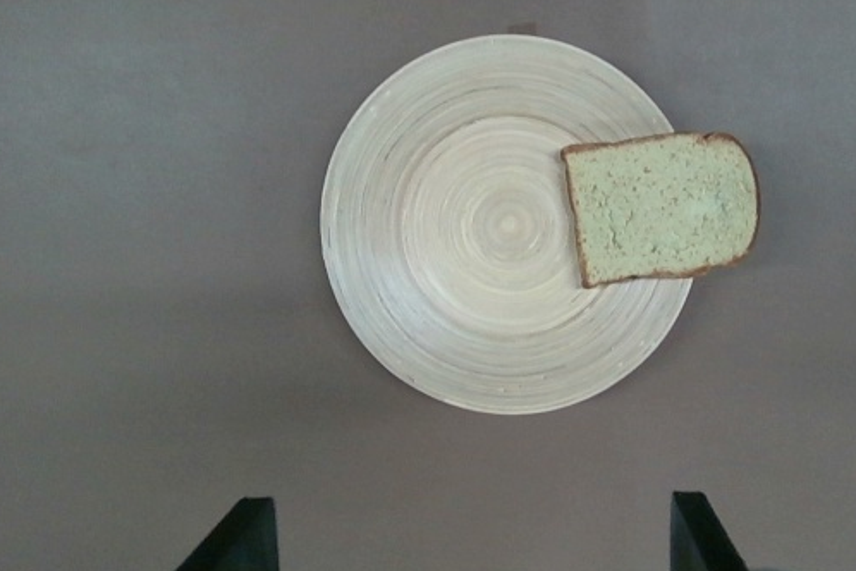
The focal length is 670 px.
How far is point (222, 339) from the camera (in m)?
0.584
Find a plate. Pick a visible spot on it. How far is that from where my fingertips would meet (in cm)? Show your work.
Where the fingertips would meet: at (477, 507), depth: about 16.4 cm
Plate: at (447, 229), depth: about 56.1 cm
Ahead = object depth - fingertip depth = 56.1 - 16.4 = 39.7 cm
Right of the fingertips: about -5.0 cm
Down from the fingertips: about -8.4 cm
Straight-line distance = sqrt(ahead^2 + right^2 + down^2) = sqrt(39.7^2 + (-5.0)^2 + (-8.4)^2) = 40.9 cm
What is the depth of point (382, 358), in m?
0.551
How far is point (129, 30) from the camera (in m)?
0.548
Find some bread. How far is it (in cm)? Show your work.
Position in the image: (664, 205)
Edge pixels: (575, 217), (758, 195)
Span in the image = sqrt((758 - 575)^2 + (217 - 195)^2) = 184 px
Physical span: about 13.9 cm
Distance from the camera = focal length * physical span / span in the image = 670 * 13.9 / 184 = 50.6 cm
